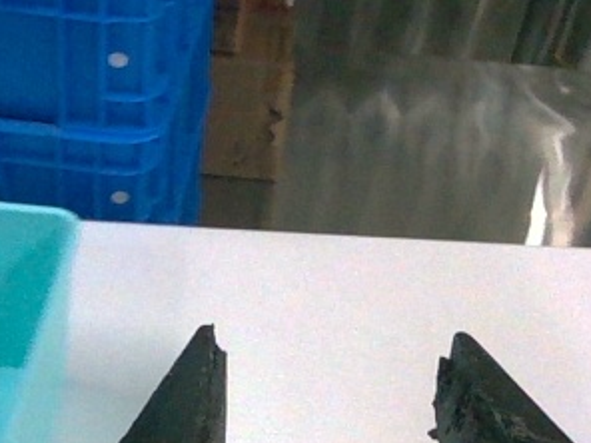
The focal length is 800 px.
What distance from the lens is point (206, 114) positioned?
36.21 inches

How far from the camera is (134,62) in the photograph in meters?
0.506

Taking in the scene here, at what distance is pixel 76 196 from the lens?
21.91 inches

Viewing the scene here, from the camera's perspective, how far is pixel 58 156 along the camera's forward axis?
0.535 metres

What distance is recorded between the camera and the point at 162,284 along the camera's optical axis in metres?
0.491

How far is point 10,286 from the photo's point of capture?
0.384 metres

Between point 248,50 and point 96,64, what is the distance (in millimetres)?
429

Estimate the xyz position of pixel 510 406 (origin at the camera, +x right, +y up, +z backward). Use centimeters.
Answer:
(2.3, -1.9, -8.6)

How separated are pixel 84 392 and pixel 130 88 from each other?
0.204m

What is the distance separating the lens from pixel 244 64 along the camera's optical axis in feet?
2.967

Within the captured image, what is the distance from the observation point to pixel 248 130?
0.956 m

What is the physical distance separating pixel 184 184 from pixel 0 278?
32.1cm

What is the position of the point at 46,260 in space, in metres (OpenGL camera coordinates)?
(-0.119, -0.019, -0.378)

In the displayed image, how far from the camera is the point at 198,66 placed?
679 millimetres

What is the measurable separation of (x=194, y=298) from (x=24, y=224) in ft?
0.471

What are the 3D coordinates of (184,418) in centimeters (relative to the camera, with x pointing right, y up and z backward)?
(-1.1, -2.0, -8.3)
